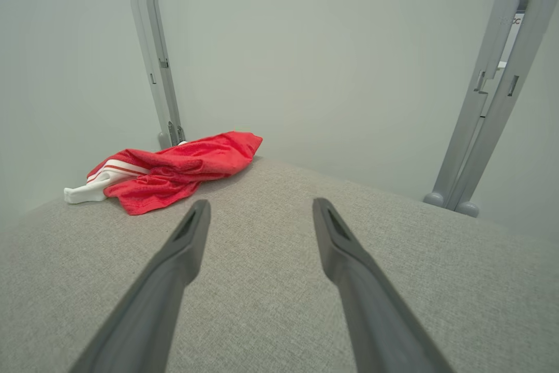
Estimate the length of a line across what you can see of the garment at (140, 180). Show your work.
Actual span ≈ 29.1 cm
Endpoints: (64, 193), (252, 161)
Span in the image = √((252 - 64)² + (193 - 161)²) = 191 px
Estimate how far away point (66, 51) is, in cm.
72.0
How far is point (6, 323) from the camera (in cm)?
22.8
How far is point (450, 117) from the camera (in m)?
0.505
